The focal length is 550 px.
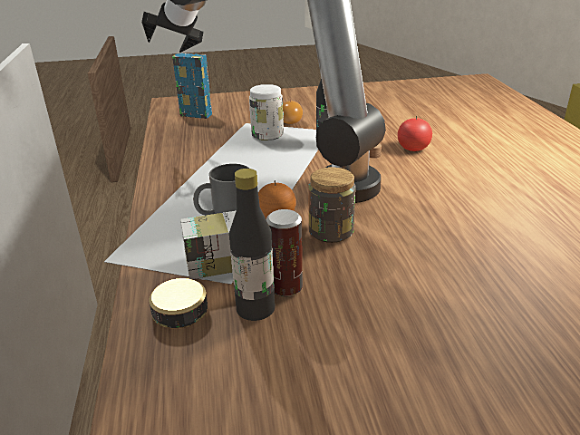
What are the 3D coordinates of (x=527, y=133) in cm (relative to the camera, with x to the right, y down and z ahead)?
(61.2, -21.6, 141.9)

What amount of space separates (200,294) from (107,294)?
4.833ft

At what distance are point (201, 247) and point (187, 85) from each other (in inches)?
30.78

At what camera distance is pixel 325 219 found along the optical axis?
975 millimetres

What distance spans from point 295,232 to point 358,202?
1.130ft

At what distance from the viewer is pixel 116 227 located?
2.60 m

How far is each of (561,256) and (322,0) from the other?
0.61m

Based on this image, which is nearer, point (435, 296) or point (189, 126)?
point (435, 296)

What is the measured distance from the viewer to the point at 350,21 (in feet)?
3.32

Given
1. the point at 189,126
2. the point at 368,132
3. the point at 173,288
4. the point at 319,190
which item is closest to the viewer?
the point at 173,288

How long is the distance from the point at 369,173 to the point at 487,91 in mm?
774

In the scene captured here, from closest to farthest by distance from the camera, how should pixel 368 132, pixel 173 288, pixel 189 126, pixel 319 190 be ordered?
1. pixel 173 288
2. pixel 319 190
3. pixel 368 132
4. pixel 189 126

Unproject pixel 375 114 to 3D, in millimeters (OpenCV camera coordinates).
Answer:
(172, -207, 1107)

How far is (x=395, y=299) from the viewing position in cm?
86.2

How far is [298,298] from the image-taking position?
86.9 centimetres

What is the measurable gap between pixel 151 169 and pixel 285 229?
0.60 metres

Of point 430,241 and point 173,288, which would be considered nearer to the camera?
point 173,288

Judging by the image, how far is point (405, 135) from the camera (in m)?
1.30

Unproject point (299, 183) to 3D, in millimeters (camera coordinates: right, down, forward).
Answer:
(21, -75, 1210)

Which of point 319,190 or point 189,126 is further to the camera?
point 189,126

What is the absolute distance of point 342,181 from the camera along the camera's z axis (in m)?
0.96

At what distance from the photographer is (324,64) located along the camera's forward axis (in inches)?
40.92

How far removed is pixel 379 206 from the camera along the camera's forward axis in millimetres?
1115
